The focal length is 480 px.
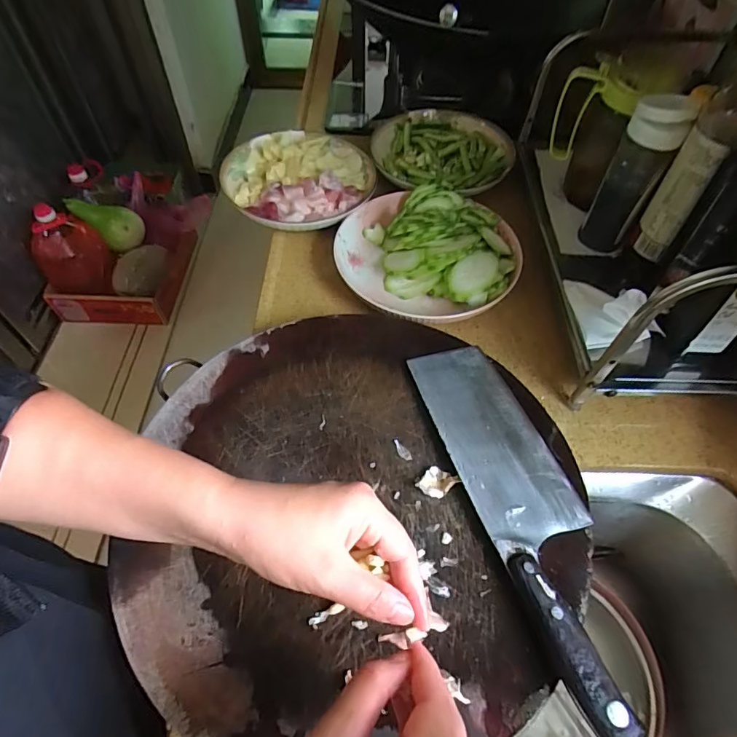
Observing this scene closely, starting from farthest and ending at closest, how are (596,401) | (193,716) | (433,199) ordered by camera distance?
(433,199)
(596,401)
(193,716)

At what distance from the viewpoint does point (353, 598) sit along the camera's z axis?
23.5 centimetres

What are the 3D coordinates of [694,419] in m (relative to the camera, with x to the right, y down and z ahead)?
(0.318, 0.049, 0.467)

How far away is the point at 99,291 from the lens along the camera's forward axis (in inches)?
52.97

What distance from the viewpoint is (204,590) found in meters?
0.335

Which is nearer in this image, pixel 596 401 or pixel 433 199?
pixel 596 401

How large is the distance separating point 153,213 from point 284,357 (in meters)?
1.260

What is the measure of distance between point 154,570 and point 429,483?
211 millimetres

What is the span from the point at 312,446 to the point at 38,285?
4.330 ft

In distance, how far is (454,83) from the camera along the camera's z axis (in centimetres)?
84.7

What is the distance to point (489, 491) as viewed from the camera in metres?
0.369

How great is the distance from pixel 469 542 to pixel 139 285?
129.3cm

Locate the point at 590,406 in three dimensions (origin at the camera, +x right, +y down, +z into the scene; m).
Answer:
(0.217, 0.037, 0.469)

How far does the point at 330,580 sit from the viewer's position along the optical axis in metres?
0.234

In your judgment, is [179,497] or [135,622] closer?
[179,497]

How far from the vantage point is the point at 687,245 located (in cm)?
42.9

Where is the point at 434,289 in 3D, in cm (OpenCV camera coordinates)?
(7.3, -8.7, 52.9)

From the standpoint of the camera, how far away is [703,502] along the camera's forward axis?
43.7cm

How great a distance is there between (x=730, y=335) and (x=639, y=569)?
0.257m

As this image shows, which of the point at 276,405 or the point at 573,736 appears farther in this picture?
the point at 573,736

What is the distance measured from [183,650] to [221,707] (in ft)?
0.139

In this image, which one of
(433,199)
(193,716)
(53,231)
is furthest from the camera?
(53,231)

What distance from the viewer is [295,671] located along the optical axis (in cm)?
30.8
